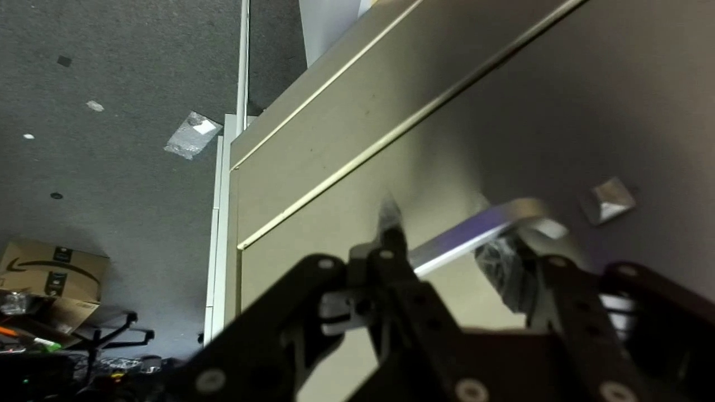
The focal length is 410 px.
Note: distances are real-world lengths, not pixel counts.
The vector from the spot at pixel (546, 352) to the spot at pixel (318, 126) has a length of 24.1 cm.
The vector from the spot at pixel (82, 110) to the spot at pixel (191, 161) has a length of 41.0 cm.
The vector from the spot at pixel (272, 47) to the spot at pixel (568, 60) has a length of 129.1 cm.
The spot at pixel (272, 47) has a depth from the camera of 134.2 cm.
From the look of it, the spot at pixel (387, 48) is 27.8 cm from the camera.
Relative to the camera, the spot at pixel (546, 352) sits at a depth of 9.0 cm.
The spot at pixel (191, 161) is more remote from the camera than the spot at pixel (318, 126) by 138.1 cm.
